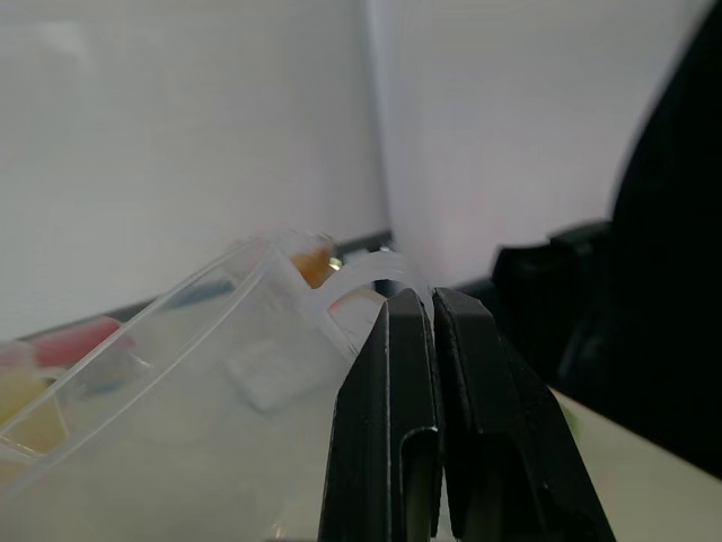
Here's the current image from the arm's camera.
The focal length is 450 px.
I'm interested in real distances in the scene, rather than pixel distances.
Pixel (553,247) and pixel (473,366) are 78 centimeters apart.
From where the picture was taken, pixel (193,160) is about 79 centimeters away.
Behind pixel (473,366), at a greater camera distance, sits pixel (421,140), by 74 centimeters.
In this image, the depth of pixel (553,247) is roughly 77 centimeters.
